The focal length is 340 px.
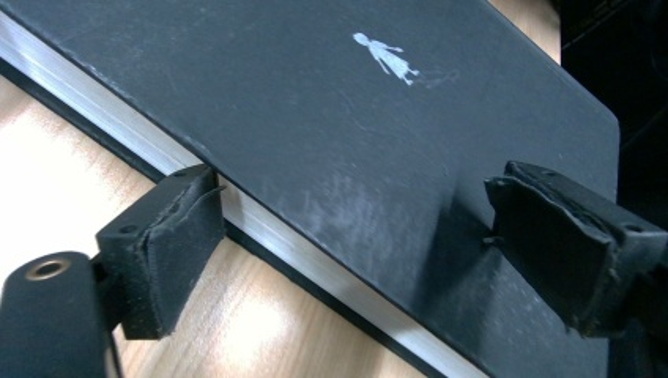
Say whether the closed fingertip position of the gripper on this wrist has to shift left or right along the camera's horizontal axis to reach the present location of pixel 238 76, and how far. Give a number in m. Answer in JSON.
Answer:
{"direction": "left", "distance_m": 0.029}

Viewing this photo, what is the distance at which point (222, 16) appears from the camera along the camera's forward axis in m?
0.090

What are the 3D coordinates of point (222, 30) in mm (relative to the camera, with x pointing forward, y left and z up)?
(88, 29, 41)

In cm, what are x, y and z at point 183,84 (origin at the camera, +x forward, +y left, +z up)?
(8.4, 3.7, 2.6)

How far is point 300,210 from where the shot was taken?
0.083m

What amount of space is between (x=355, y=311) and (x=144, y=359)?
0.202ft

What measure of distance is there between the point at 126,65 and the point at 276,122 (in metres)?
0.038

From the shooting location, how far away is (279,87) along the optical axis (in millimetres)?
89

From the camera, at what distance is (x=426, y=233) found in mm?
90

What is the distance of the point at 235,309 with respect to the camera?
3.96 inches

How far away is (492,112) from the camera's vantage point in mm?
120

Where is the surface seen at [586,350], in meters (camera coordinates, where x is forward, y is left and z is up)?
(0.098, -0.073, -0.047)

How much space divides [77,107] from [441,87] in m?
0.113

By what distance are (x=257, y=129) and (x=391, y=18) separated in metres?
0.067

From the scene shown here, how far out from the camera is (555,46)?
10.04 inches

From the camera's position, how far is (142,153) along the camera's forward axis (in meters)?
0.103

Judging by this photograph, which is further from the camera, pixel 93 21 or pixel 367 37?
pixel 367 37

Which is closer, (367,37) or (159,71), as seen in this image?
(159,71)

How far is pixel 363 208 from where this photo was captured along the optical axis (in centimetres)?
8.6

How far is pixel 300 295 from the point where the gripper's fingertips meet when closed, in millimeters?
42

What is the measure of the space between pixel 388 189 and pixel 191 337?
0.221ft

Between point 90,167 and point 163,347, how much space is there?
5.5cm

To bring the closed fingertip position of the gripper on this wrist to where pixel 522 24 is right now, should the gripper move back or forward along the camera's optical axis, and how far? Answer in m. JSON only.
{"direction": "forward", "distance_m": 0.138}

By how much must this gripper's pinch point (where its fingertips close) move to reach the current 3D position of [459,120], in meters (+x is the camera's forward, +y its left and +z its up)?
(0.003, -0.036, 0.018)
